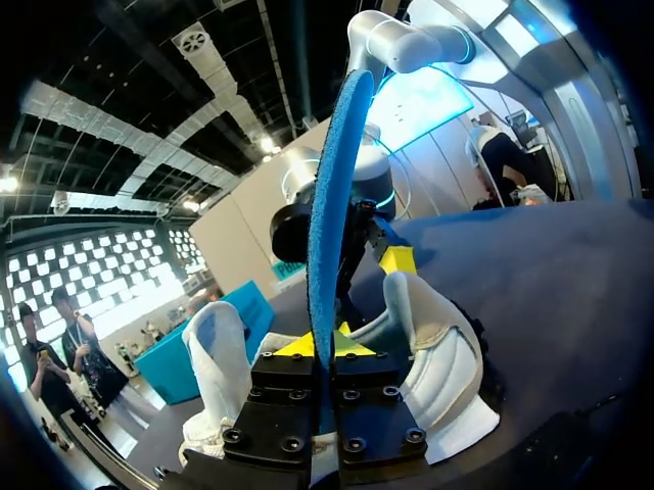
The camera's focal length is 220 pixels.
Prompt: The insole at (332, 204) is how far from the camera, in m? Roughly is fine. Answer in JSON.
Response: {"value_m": 0.07}

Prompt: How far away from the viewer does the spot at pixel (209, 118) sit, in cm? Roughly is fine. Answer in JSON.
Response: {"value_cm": 447}

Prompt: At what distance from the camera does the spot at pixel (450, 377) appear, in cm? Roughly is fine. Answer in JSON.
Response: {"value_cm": 7}

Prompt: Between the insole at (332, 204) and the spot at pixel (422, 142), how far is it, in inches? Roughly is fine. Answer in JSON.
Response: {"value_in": 102}

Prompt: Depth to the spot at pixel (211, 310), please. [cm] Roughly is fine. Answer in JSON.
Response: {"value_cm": 12}

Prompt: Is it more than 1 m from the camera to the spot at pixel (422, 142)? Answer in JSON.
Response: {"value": true}

